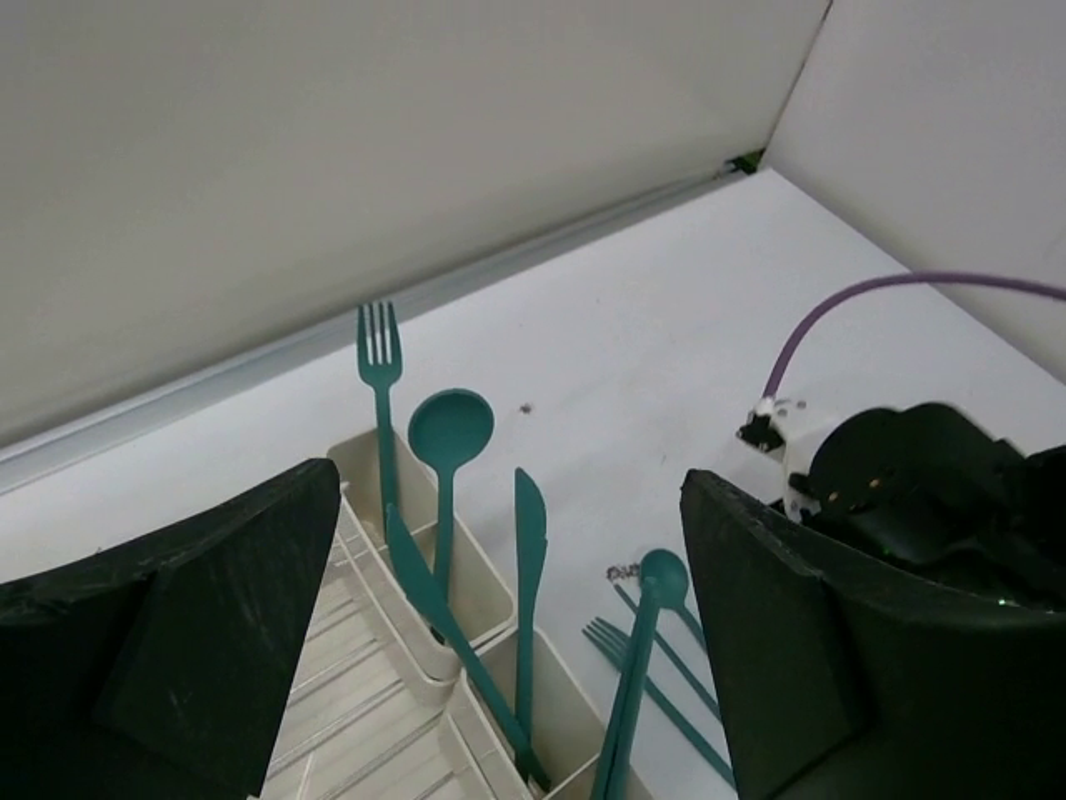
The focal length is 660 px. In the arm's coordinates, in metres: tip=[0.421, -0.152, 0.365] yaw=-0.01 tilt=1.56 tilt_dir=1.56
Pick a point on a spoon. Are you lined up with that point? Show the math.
Spoon: at (450, 429)
Going straight down, the gripper lands at: (471, 688)
Gap right in the image: about -0.019 m
Gap up in the image: about 0.108 m
Image right, in the arm's axes = (cos(yaw), sin(yaw)) = (cos(-0.01), sin(-0.01)) = (1.000, -0.010)
Image up, in the arm's axes = (-sin(yaw), cos(yaw)) = (0.010, 1.000)
Move = gap right * image right + gap up * image up = -0.019 * (1.000, -0.010) + 0.108 * (0.010, 1.000) = (-0.018, 0.108) m
Goal = tip + move = (0.421, -0.152) + (-0.018, 0.108) = (0.403, -0.044) m
Length of the move = sqrt((-0.018)^2 + 0.108^2) = 0.109 m
Lined up (within 0.02 m)? 0.109 >= 0.02, so no
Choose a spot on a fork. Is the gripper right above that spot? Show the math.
Fork: at (378, 350)
Going straight down, the gripper lands at: (471, 688)
Gap right in the image: about -0.060 m
Gap up in the image: about 0.155 m
Image right, in the arm's axes = (cos(yaw), sin(yaw)) = (cos(-0.01), sin(-0.01)) = (1.000, -0.010)
Image up, in the arm's axes = (-sin(yaw), cos(yaw)) = (0.010, 1.000)
Move = gap right * image right + gap up * image up = -0.060 * (1.000, -0.010) + 0.155 * (0.010, 1.000) = (-0.058, 0.156) m
Goal = tip + move = (0.421, -0.152) + (-0.058, 0.156) = (0.363, 0.004) m
Length of the move = sqrt((-0.058)^2 + 0.156^2) = 0.166 m
Lined up (within 0.02 m)? 0.166 >= 0.02, so no
